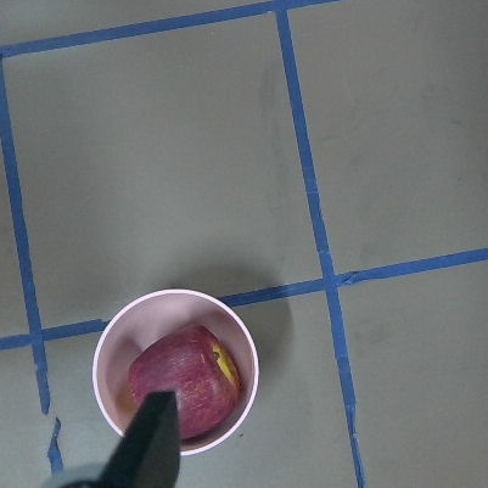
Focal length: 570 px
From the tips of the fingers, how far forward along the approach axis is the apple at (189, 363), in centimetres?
23.6 cm
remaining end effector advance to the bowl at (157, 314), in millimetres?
279 mm
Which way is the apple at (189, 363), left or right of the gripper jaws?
Left
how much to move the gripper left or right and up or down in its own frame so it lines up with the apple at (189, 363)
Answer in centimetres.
Left by 9.7 cm, down by 8.6 cm
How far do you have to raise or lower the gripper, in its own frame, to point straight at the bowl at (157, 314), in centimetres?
Down by 6.4 cm
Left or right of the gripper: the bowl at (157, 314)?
Left
